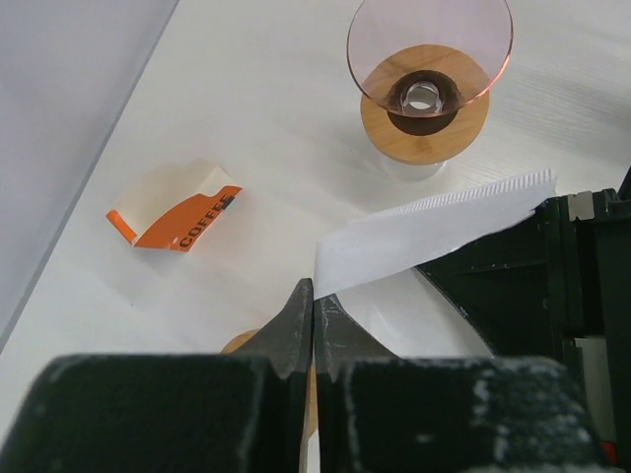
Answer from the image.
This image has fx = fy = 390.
distance from camera to the point at column 424, row 184 (mm) = 499
lens-to-point at column 421, row 197 distance (mm) = 497
the point at column 106, row 137 z-depth (mm) = 633
the point at column 101, row 107 depth value (mm) = 604
closer one (the point at column 458, row 106, the point at column 529, row 284) = point at column 529, row 284
depth reading for the point at column 96, row 370 (mm) = 34
